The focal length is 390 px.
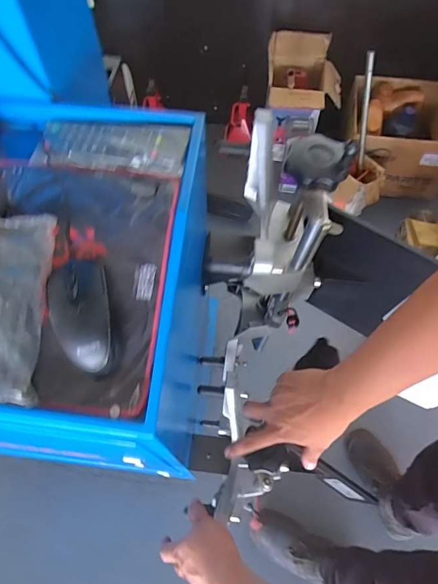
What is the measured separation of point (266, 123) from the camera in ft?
1.63

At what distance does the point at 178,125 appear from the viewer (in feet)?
1.41

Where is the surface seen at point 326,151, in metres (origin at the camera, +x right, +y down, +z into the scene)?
(0.116, -0.151, 0.423)

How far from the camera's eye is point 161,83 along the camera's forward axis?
1.70 meters

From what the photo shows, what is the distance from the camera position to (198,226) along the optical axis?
1.973 feet

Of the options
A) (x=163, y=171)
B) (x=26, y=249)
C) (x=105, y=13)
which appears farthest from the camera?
(x=105, y=13)

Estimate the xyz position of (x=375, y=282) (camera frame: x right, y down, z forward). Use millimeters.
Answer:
(245, -15, 614)

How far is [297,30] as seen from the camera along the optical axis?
1.40 metres

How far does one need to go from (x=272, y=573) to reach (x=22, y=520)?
72.7 centimetres

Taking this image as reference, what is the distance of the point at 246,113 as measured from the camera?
1.66 meters

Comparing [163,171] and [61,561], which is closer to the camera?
[163,171]

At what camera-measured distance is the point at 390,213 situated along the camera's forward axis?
1.61m

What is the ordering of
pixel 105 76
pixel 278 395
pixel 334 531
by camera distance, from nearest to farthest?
pixel 278 395
pixel 105 76
pixel 334 531

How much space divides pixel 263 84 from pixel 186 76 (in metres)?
0.33

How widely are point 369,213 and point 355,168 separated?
0.28 metres

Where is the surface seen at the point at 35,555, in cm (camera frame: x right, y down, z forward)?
(-51.7, 74.5, 106.6)

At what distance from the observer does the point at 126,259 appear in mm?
388

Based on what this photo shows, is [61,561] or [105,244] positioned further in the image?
[61,561]

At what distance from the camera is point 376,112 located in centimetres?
145.8

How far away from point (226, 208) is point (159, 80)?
0.67 meters

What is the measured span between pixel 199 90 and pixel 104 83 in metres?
1.25

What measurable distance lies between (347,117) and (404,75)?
25.2 centimetres

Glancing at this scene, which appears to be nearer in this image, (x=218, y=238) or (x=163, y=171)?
(x=163, y=171)
